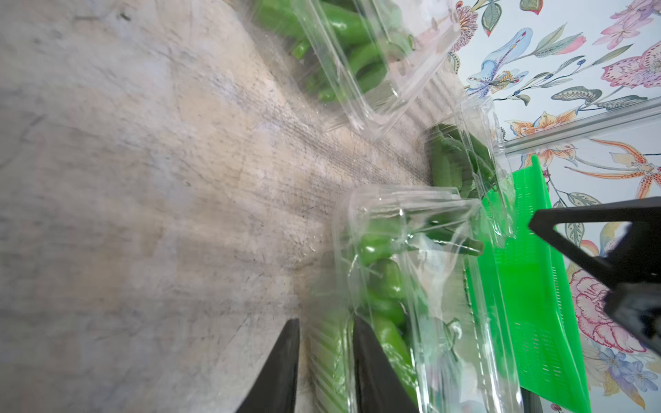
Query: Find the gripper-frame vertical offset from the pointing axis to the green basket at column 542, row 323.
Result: down: 146 millimetres
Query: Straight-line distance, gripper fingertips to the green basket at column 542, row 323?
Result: approximately 306 millimetres
